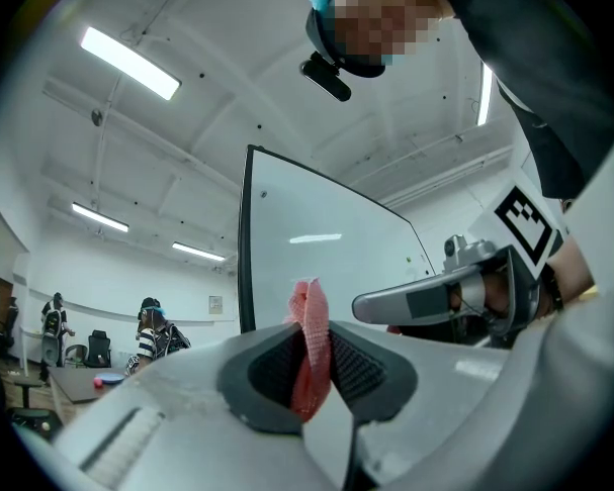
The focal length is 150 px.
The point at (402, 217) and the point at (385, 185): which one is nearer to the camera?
the point at (402, 217)

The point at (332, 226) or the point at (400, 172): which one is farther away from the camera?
the point at (400, 172)

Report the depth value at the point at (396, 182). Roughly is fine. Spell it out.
two hundred sixty-nine centimetres

